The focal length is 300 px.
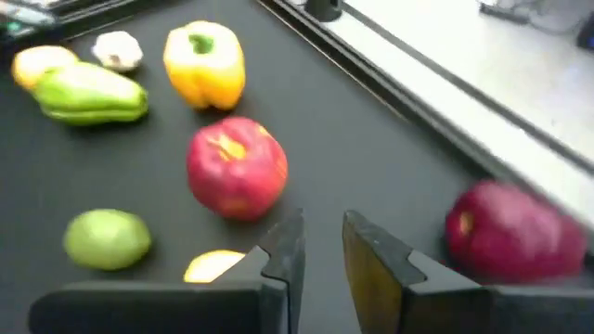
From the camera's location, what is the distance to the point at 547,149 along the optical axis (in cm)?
133.6

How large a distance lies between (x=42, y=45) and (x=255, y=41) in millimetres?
304

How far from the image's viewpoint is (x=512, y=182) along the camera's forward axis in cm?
26.6

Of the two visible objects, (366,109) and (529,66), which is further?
(529,66)

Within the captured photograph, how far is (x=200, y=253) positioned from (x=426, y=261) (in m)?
0.22

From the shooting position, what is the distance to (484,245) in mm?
210

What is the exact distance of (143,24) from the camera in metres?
0.45

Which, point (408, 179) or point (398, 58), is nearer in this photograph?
point (408, 179)

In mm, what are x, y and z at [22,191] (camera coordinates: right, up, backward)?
(-273, -23, -293)

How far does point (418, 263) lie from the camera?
6.7 cm

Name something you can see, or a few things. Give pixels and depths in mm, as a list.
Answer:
- dark red apple (513, 232): 201 mm

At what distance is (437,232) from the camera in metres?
0.26

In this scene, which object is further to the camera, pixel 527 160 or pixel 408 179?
pixel 527 160

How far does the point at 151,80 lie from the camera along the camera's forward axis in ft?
1.24

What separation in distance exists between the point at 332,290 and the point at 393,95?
21.7cm

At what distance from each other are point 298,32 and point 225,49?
167 mm

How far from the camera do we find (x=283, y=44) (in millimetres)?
411

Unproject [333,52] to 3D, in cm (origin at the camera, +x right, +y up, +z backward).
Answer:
(4.5, 15.1, -38.8)
